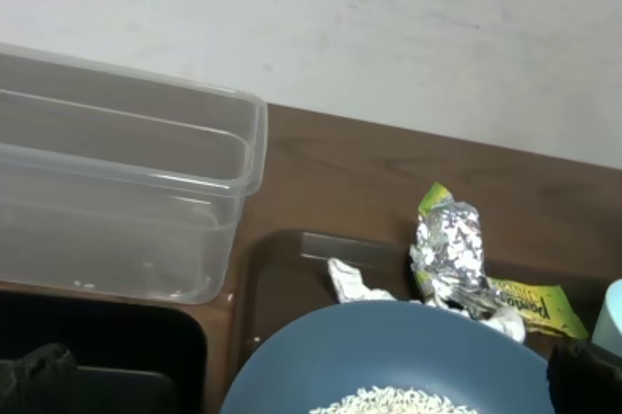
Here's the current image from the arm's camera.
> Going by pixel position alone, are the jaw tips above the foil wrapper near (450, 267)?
no
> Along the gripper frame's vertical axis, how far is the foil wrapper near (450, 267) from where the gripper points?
down: 13.6 cm
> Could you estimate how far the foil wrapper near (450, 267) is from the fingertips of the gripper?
28.4 cm
